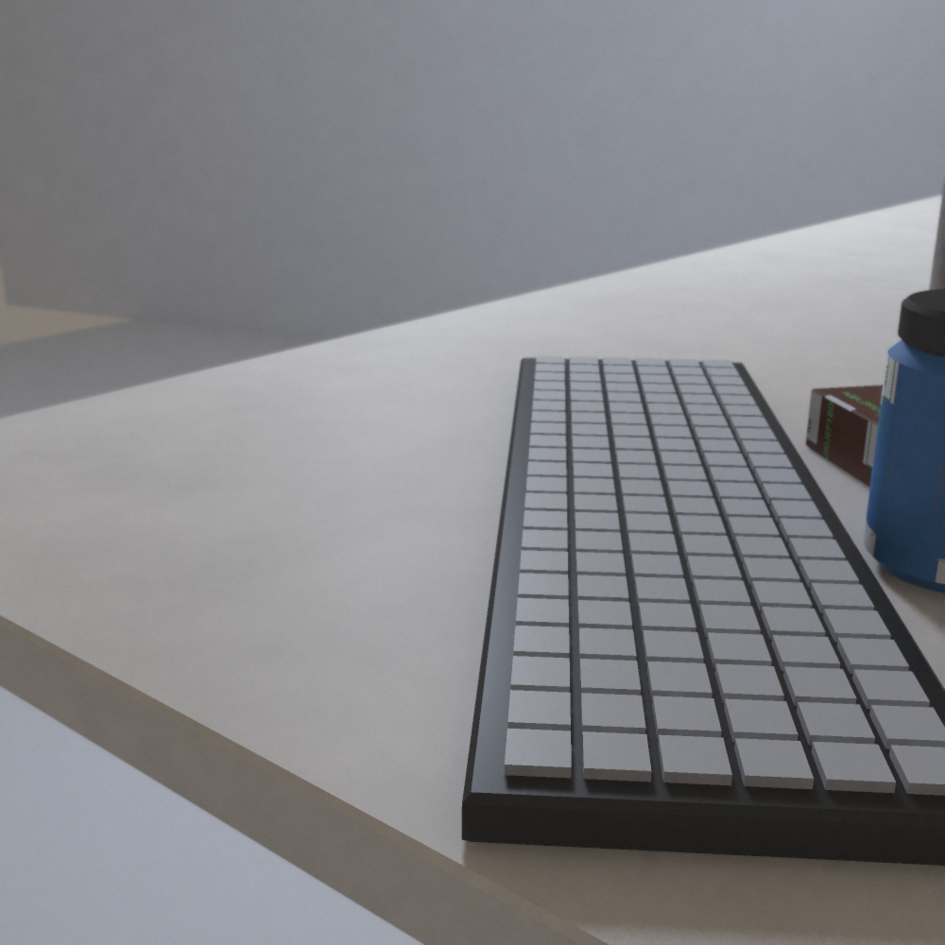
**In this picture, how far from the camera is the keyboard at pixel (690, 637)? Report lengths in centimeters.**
About 33.8 cm

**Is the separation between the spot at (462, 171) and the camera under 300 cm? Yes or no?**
No

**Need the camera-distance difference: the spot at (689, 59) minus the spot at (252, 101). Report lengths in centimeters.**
About -74.8 cm

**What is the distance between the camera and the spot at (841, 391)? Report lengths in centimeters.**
About 54.7 cm

